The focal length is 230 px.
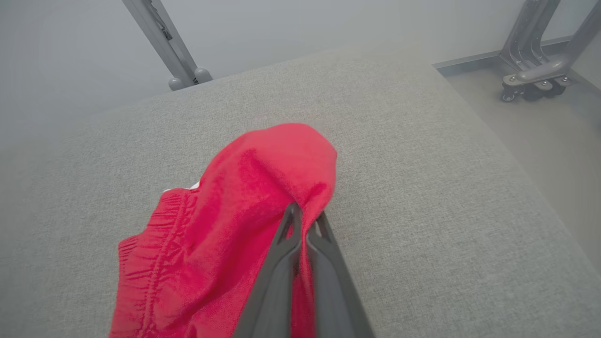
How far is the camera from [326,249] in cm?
7.3

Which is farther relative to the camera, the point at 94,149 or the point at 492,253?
the point at 94,149

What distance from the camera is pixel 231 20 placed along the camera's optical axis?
546 millimetres

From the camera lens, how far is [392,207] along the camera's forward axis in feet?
0.627

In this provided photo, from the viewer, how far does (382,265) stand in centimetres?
16.7

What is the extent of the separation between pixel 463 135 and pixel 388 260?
0.506 feet

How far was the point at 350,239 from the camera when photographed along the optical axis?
0.180m

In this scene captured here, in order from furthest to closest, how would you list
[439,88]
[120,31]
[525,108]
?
[525,108], [120,31], [439,88]

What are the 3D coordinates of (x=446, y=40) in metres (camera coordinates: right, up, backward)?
(0.440, 0.384, -0.683)

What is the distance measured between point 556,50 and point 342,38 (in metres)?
0.673

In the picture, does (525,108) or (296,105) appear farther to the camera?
(525,108)

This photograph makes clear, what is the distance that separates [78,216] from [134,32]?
49.2 cm

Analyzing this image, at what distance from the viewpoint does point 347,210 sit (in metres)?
0.194

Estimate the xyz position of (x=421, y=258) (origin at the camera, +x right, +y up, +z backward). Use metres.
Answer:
(0.088, -0.066, -0.166)

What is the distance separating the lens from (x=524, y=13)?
59.5 centimetres

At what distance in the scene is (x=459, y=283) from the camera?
15.4cm

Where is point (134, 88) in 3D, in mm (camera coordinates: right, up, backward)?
(-455, 219, -626)

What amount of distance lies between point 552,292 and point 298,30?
646 mm

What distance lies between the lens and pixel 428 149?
22.1 centimetres

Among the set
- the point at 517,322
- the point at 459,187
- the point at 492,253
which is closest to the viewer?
the point at 517,322

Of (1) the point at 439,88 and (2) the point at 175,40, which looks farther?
(2) the point at 175,40

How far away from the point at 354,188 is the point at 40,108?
89.0cm

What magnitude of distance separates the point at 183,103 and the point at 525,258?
0.403 metres
